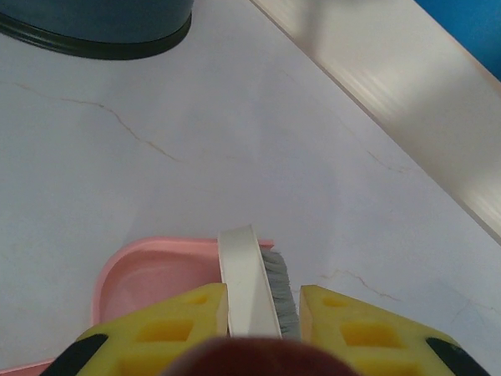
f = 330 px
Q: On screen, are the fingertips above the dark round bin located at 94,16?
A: No.
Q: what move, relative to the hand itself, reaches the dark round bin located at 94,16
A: Approximately 12.7 cm left, 7.4 cm up and 20.4 cm forward.
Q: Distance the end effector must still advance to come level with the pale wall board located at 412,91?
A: 36.3 cm forward.
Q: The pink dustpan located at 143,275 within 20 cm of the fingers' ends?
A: Yes
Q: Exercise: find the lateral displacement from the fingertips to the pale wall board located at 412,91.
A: Estimate: 19.2 cm right.
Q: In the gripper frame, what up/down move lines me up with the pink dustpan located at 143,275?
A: The gripper's vertical error to the pink dustpan located at 143,275, expressed in its own frame, is 6.7 cm down.
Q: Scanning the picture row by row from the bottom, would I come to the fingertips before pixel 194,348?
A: No.
